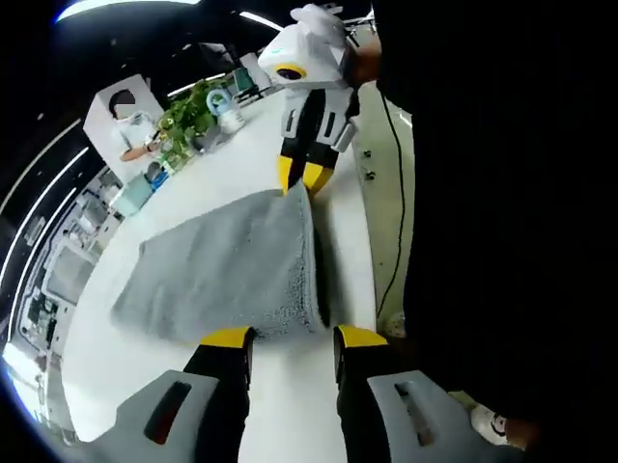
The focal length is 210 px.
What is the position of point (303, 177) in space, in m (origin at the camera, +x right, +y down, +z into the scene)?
(0.003, -0.060, 0.204)

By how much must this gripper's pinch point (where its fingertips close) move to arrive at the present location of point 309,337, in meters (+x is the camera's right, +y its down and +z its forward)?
(0.009, 0.019, 0.003)

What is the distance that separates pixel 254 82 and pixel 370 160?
1357 millimetres

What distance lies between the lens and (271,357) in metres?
0.127

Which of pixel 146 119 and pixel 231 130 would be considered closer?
pixel 231 130

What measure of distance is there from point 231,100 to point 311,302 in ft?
2.911

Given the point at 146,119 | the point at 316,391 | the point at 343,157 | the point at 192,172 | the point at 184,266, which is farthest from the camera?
the point at 146,119

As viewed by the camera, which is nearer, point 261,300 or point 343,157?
point 261,300

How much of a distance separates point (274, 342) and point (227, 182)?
0.320 meters

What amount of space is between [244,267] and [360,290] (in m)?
0.100

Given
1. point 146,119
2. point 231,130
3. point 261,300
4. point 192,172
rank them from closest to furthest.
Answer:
point 261,300, point 192,172, point 231,130, point 146,119

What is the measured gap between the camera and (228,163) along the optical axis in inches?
17.82

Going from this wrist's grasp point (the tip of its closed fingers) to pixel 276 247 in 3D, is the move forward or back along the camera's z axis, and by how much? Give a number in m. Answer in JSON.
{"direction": "forward", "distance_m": 0.051}

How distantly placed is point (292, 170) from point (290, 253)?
0.098 metres

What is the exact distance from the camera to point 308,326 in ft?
0.398

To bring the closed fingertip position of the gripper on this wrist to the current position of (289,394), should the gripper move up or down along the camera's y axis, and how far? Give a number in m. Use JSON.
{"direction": "down", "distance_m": 0.053}

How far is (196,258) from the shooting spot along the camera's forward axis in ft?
0.694

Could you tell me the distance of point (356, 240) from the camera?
0.166 metres

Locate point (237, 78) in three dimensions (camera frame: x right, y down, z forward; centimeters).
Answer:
(-57.9, -142.8, 139.7)

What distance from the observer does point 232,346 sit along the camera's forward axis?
8.1 cm

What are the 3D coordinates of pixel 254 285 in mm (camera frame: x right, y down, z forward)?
(-37, 41, 158)

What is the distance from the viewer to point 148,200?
725 mm

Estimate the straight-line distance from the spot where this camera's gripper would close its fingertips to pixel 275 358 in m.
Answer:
0.039

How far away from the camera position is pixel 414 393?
0.045m

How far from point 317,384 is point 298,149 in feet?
0.693

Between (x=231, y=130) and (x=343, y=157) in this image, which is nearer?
(x=343, y=157)

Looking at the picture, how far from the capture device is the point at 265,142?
17.66 inches
